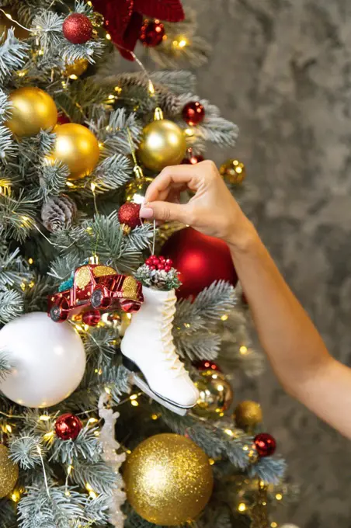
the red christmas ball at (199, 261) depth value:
1125 mm
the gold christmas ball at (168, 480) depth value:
1062 mm
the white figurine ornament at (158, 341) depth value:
1006 mm
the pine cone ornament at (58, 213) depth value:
1022 mm
